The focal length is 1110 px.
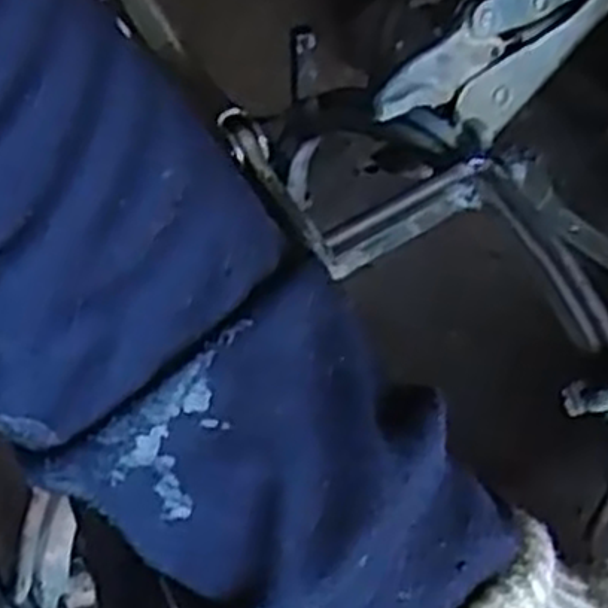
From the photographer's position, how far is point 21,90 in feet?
0.715

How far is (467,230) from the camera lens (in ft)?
1.603

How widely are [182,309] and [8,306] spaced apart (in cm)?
3.4

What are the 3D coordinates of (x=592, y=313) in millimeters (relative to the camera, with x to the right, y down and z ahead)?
(85, 3, 325)

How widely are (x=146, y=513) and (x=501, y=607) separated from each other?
77mm

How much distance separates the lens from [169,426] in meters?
0.225

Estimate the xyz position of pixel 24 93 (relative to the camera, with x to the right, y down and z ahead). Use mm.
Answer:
(-54, -41, 218)

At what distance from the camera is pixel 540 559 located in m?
0.249

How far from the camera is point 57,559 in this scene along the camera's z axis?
1.159 ft

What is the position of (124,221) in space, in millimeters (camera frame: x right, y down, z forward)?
(-35, -16, 221)

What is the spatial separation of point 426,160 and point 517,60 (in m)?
0.056

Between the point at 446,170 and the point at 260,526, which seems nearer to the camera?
the point at 260,526

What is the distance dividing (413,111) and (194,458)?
0.585 feet

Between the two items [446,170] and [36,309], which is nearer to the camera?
[36,309]

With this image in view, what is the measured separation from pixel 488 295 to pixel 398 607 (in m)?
0.254

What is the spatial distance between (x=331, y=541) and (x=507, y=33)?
223mm

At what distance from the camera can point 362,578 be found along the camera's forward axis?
0.225 m

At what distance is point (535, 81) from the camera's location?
1.293ft

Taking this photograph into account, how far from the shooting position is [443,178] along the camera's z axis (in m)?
0.342

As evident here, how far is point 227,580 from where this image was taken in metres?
0.237
